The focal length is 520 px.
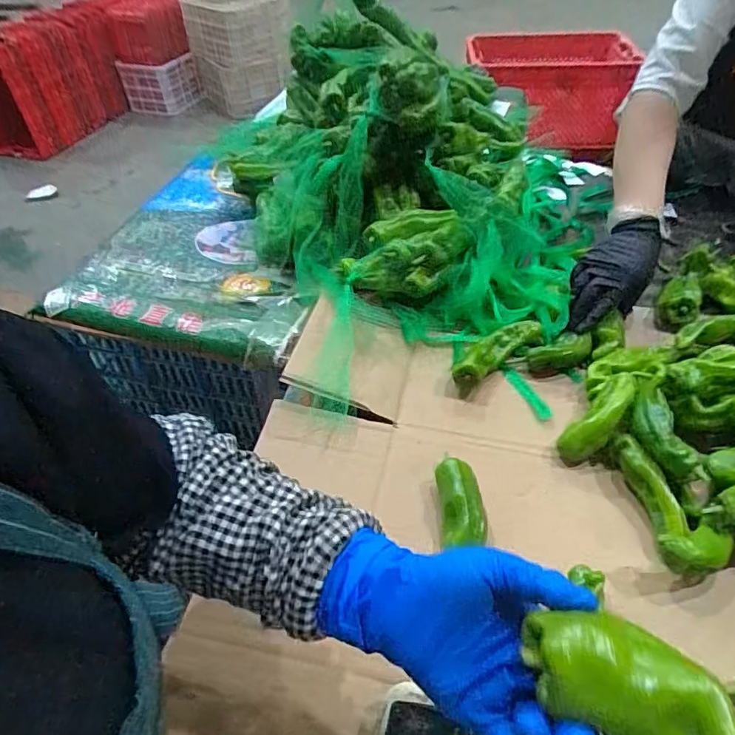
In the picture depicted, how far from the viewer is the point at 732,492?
1.582 feet

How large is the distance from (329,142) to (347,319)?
33.5 centimetres

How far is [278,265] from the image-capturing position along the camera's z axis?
2.749 ft

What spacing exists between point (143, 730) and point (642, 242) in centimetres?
74.4

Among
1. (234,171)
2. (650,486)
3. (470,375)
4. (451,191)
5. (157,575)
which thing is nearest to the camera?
(157,575)

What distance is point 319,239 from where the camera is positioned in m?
0.82

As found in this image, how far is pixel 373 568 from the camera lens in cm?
31.6

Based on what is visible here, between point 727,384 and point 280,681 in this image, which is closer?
point 280,681

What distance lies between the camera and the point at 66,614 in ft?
0.76

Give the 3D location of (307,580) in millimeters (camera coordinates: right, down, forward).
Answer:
(-37, 131, 322)

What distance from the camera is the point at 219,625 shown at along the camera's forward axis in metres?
0.47

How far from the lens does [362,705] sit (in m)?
0.43

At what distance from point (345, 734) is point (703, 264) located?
29.71 inches

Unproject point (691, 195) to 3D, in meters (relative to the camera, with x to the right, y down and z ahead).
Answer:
(0.609, -0.324, 0.985)

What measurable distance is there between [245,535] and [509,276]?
0.55 meters

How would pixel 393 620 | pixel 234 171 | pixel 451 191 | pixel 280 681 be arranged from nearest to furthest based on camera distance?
pixel 393 620 < pixel 280 681 < pixel 451 191 < pixel 234 171

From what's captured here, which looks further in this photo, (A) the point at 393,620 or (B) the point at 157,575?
(B) the point at 157,575

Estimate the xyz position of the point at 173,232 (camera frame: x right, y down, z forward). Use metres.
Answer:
(-0.352, -0.245, 0.950)

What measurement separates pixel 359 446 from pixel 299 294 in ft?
0.99

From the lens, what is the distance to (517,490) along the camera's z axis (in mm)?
557

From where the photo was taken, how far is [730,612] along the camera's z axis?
18.39 inches

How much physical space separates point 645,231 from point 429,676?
63.9 centimetres

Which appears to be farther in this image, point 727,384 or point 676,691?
point 727,384
